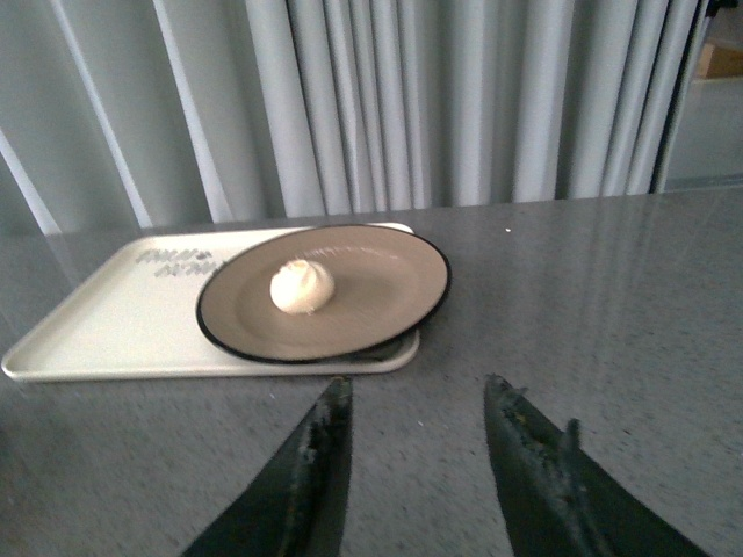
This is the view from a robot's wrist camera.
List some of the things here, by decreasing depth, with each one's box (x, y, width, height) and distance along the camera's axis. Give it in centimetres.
gray curtain: [0, 0, 706, 233]; 60.6 cm
white tray: [2, 229, 417, 153]; 48.0 cm
brown plate: [196, 225, 254, 138]; 45.0 cm

